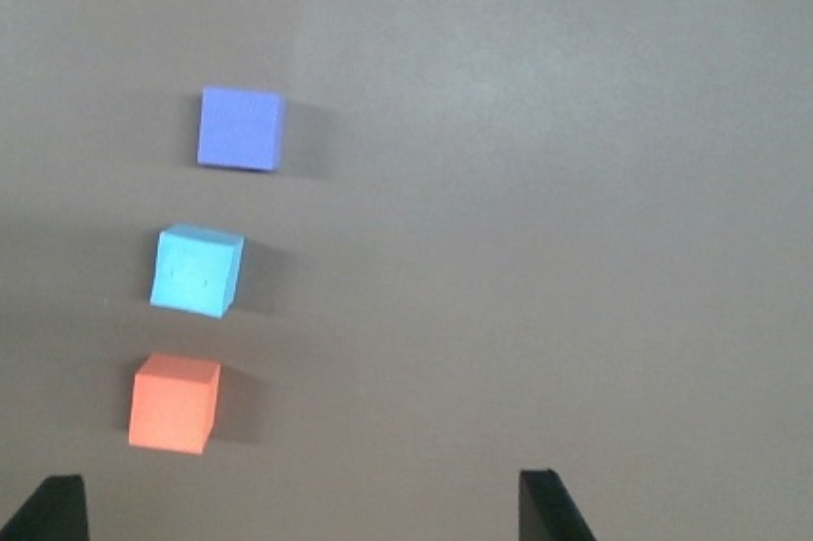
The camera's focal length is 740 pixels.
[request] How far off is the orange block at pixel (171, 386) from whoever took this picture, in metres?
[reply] 0.604
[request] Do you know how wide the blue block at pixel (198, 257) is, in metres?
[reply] 0.065
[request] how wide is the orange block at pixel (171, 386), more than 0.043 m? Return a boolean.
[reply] true
